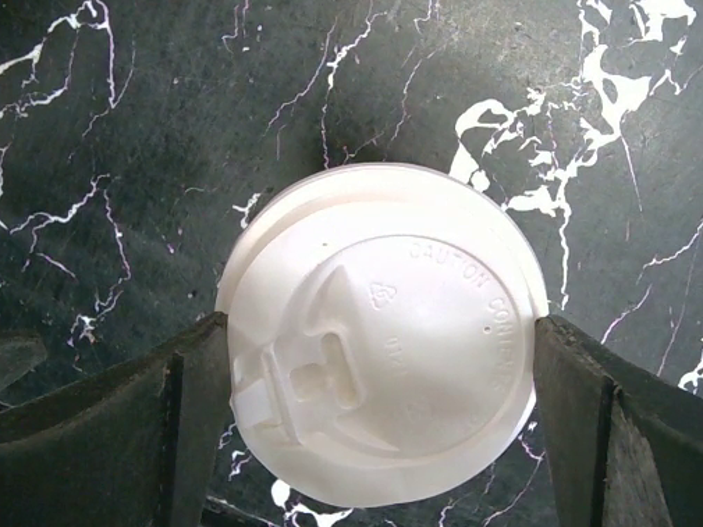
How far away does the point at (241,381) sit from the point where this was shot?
Roughly 152 millimetres
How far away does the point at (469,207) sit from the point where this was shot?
Roughly 142 millimetres
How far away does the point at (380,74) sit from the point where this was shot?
Roughly 225 millimetres
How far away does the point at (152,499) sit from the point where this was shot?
Roughly 104 millimetres
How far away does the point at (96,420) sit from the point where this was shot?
Roughly 86 millimetres
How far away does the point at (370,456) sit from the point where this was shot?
Roughly 152 millimetres
